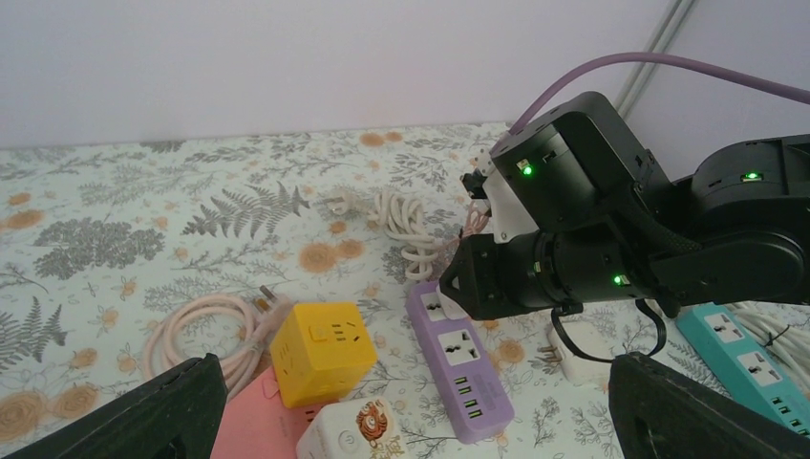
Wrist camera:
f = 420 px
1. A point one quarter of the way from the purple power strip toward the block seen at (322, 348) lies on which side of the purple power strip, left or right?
left
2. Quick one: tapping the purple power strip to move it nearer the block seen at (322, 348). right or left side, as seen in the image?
right
